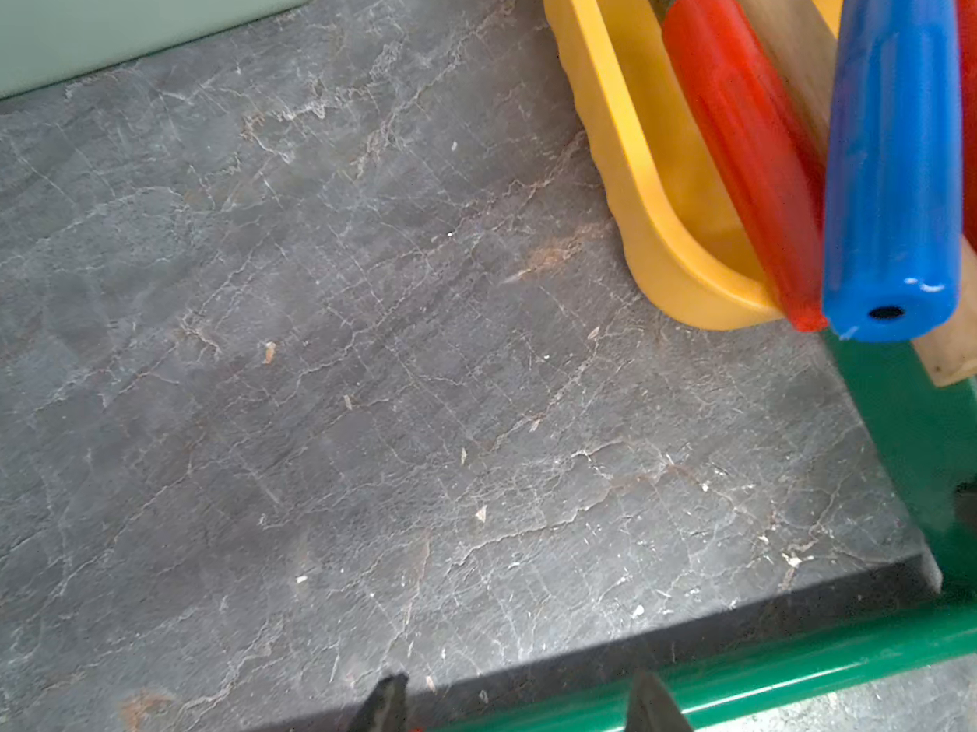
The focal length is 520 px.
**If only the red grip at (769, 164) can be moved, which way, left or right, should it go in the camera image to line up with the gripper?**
left

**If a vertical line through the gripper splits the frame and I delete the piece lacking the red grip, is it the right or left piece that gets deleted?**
left

